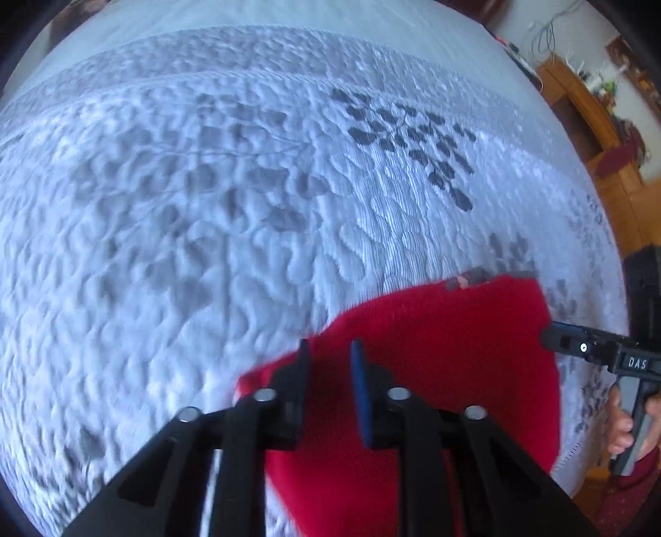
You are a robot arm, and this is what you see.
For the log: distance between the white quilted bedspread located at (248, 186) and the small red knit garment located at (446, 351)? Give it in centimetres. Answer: My estimate is 16.9 cm.
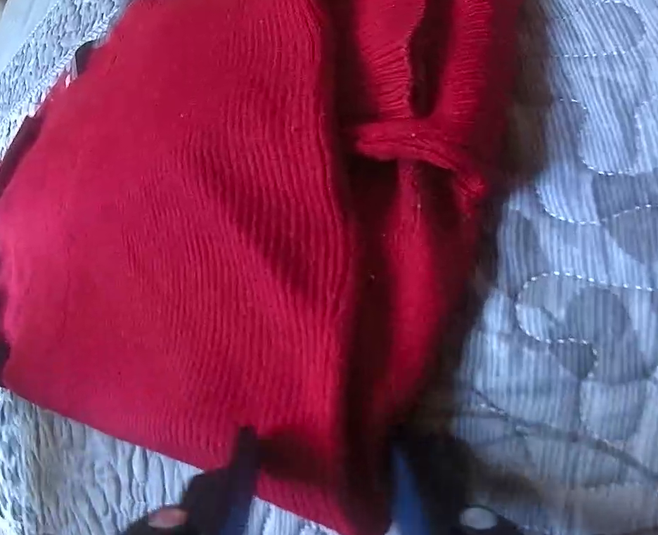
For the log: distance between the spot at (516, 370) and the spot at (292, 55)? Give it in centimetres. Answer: My estimate is 11.3 cm.
